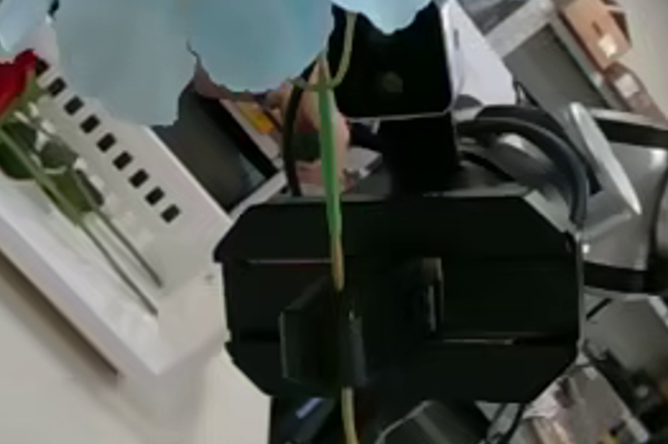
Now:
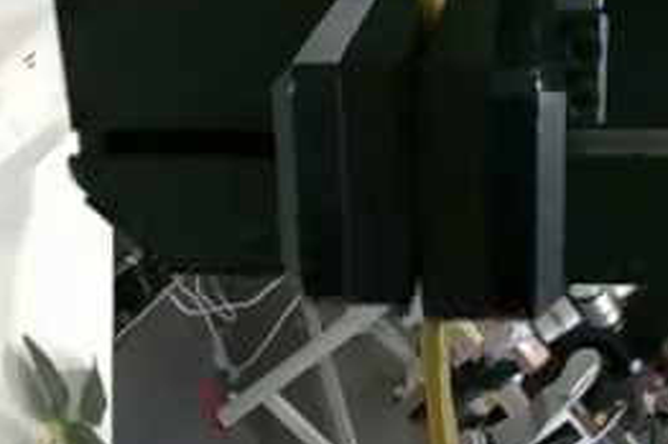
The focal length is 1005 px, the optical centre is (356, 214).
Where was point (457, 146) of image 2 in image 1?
[331, 338]
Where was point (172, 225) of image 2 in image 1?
[267, 375]
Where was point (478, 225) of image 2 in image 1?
[338, 362]
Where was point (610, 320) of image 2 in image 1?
out of view
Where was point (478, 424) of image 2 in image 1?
out of view
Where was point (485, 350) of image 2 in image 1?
out of view
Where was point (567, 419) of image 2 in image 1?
out of view
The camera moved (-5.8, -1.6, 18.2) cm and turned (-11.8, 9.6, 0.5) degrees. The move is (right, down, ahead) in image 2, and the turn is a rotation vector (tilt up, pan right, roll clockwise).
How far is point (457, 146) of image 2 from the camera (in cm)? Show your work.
Same point in image 1: (331, 338)
Lens distortion: small
With the camera's turn undone = (331, 338) rotated by (11.8, -9.6, -0.5) degrees = (160, 131)
Parallax in x = 160 - 457 = -297 px
Pixels from centre = 160 - 356 = -196 px
Depth = (focal length × move right - pixels from centre × move ahead) / parallax = (1005 × (-5.8) - (-196) × 18.2) / (-297) = (-5829 - (-3567.2)) / (-297) = -2261.8 / (-297) = 7.6 cm
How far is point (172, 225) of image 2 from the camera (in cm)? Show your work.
Same point in image 1: (267, 375)
Lens distortion: small
With the camera's turn undone = (267, 375) rotated by (11.8, -9.6, -0.5) degrees = (95, 169)
Parallax in x = 95 - 172 = -77 px
Pixels from centre = 95 - 356 = -261 px
Depth = (focal length × move right - pixels from centre × move ahead) / parallax = (1005 × (-5.8) - (-261) × 18.2) / (-77) = (-5829 - (-4750.2)) / (-77) = -1078.8 / (-77) = 14.0 cm
